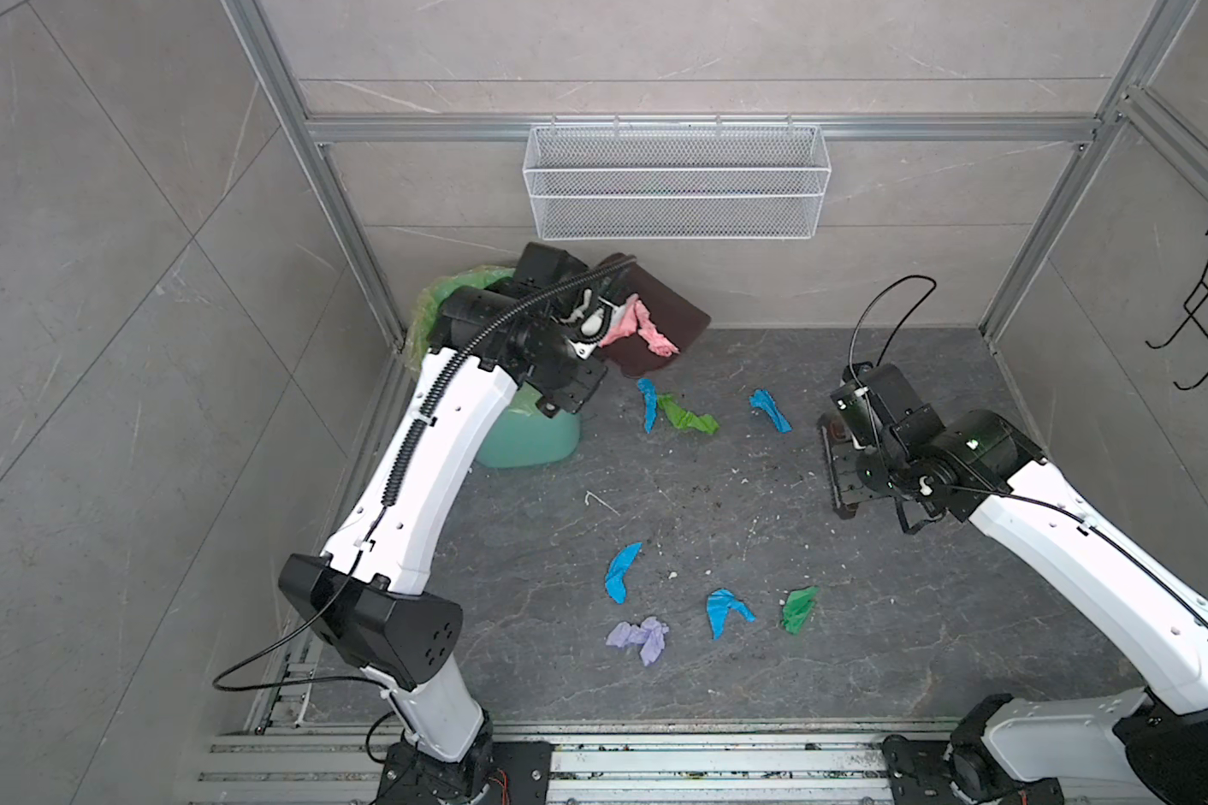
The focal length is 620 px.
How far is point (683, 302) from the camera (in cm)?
84.0
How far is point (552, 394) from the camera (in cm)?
67.9
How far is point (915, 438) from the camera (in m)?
0.55
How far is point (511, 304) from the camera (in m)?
0.51
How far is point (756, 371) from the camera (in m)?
1.17
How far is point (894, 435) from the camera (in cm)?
54.8
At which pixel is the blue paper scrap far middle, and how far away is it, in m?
(762, 399), 1.107 m
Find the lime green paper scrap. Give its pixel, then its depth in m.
(701, 422), 1.069 m
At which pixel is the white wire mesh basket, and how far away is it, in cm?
(581, 183), 91.3 cm
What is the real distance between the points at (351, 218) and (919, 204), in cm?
95.8
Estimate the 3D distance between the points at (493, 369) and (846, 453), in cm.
39.1
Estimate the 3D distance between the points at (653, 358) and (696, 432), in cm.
31.8
